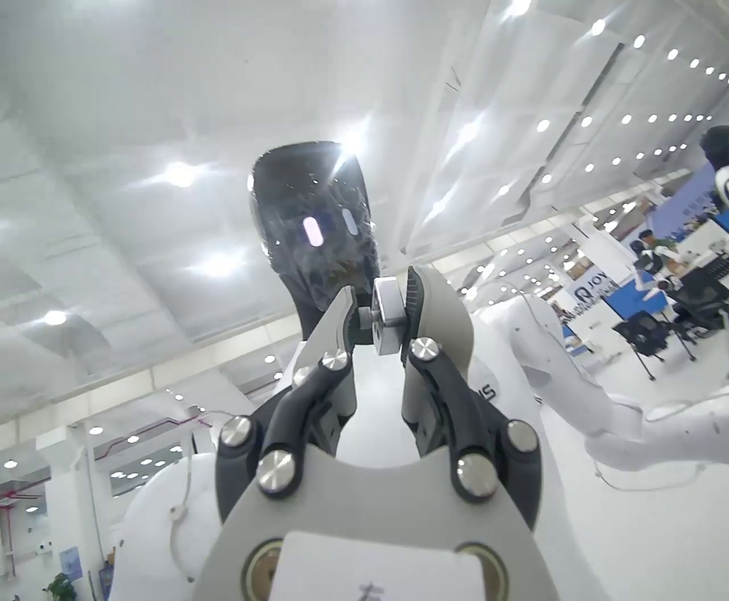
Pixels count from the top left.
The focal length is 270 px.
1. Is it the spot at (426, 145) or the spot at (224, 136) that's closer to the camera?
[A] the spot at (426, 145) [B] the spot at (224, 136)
[B] the spot at (224, 136)
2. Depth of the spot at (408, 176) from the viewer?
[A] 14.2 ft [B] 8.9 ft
[A] 14.2 ft
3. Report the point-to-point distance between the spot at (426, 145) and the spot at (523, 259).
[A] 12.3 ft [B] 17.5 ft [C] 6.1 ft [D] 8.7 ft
[A] 12.3 ft
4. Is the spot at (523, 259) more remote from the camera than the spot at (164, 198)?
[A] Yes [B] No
[A] Yes
